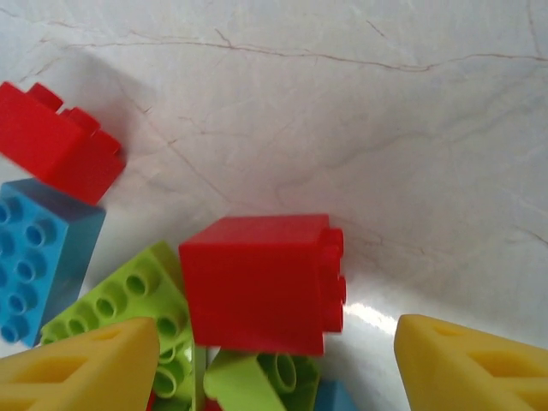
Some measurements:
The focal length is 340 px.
Query: Where is the lime green brick at (242, 381) left-right relative to the gripper fingers, and how far? Reply in plain English.
Result: 0.9 centimeters left, roughly.
Query: Compute the depth of the lime green brick at (242, 381) in camera coordinates. Reply in plain English.
Result: Maybe 9.8 centimeters.
Query: How much higher or lower than the tool line is the lime green brick at (242, 381), as seen by the wrist camera? Reply in plain English.
Result: Go 1.6 centimeters down.
